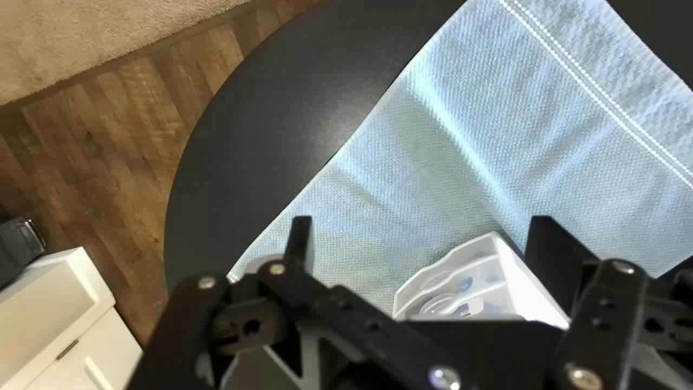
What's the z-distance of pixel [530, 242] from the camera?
6.3 in
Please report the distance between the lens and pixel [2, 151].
60.2 in
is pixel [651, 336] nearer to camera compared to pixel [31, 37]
Yes
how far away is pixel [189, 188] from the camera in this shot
22.4 in
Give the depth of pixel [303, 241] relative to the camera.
5.2 in
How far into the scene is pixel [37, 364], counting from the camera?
55.6 in
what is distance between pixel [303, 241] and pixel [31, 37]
64.7 in
